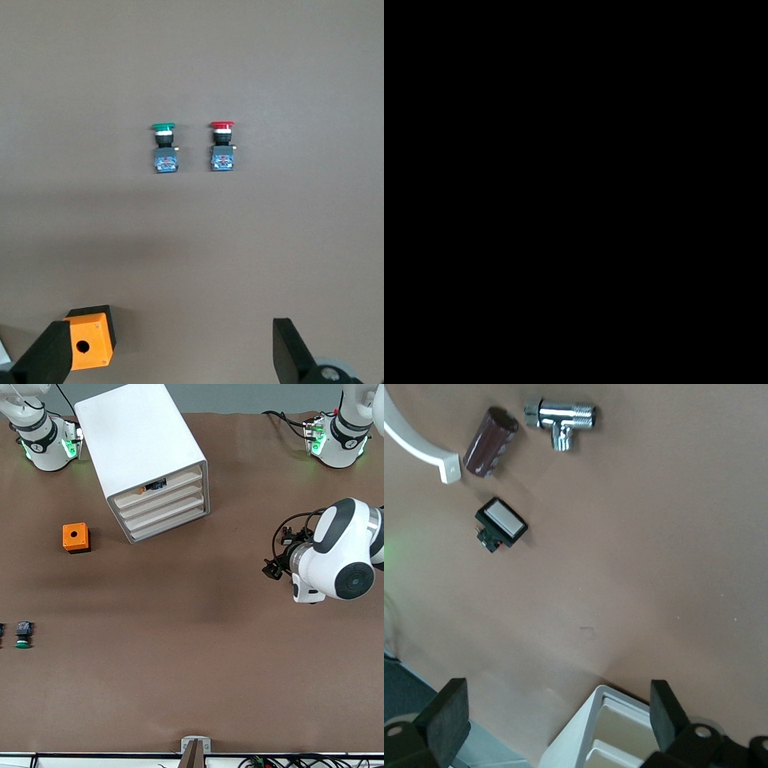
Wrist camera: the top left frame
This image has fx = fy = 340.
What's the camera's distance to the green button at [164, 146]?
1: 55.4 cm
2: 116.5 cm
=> 1
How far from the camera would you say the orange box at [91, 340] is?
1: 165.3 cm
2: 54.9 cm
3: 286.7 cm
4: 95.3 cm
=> 2
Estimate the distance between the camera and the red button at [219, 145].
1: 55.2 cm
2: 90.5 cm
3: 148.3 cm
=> 1
